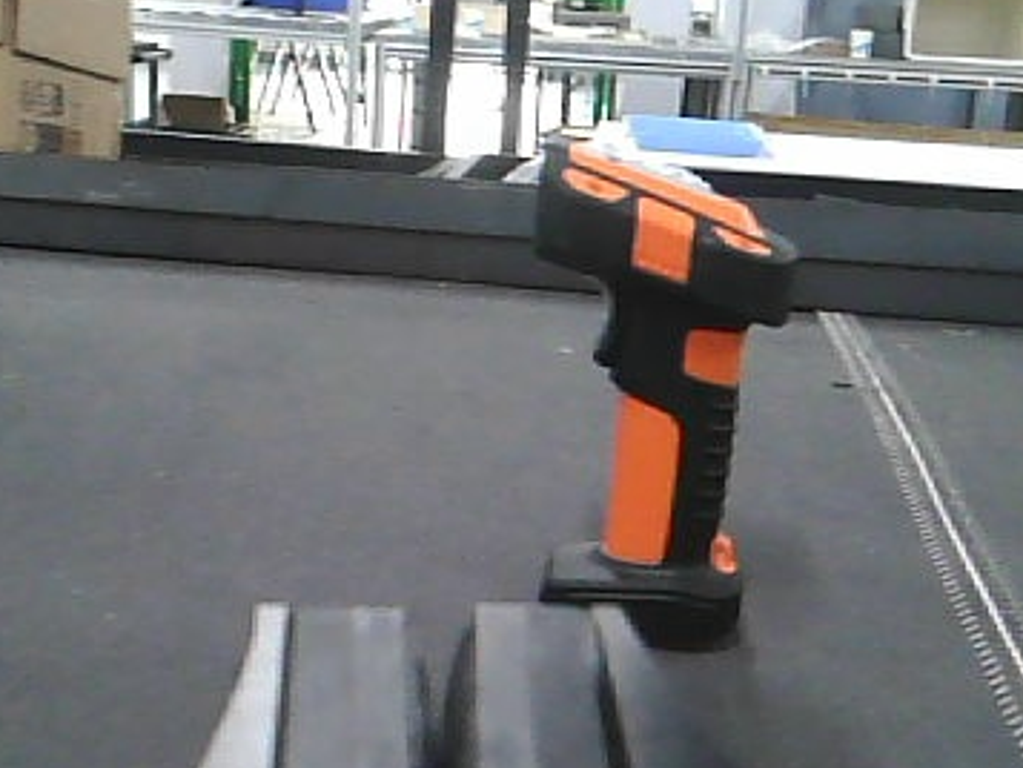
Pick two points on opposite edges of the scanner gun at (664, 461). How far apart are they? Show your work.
True span ≈ 17.4 cm
Endpoints: (664, 161), (664, 646)
Span in pixels = 646 − 161 = 485 px
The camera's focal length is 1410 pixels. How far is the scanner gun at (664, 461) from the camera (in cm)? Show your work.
Distance from the camera = focal length × true span / span in pixels = 1410 × 17.4 / 485 = 50.6 cm
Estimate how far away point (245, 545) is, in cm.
60.5
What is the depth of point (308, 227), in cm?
107.7
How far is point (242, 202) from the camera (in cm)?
107.9
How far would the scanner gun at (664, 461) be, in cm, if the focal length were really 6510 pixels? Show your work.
Distance from the camera = focal length × true span / span in pixels = 6510 × 17.4 / 485 = 233.6 cm
